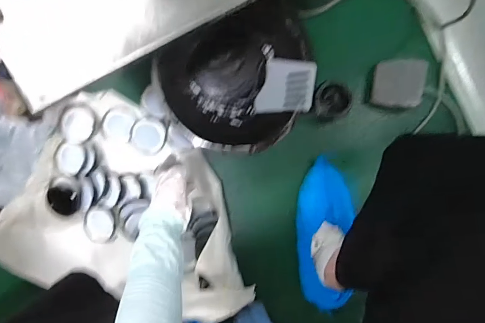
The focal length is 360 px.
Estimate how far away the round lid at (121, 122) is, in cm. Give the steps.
Opposite edges: (125, 107), (113, 140)
Physical size ≈ 6.4 cm
Apparent size = √((125 − 113)² + (140 − 107)²) = 35 px
Distance from the camera = focal length × physical size / apparent size = 360 × 6.4 / 35 = 65.8 cm
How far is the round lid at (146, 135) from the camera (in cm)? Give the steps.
Opposite edges: (148, 117), (148, 155)
Physical size ≈ 7.3 cm
Apparent size = 155 − 117 = 38 px
Distance from the camera = focal length × physical size / apparent size = 360 × 7.3 / 38 = 69.2 cm
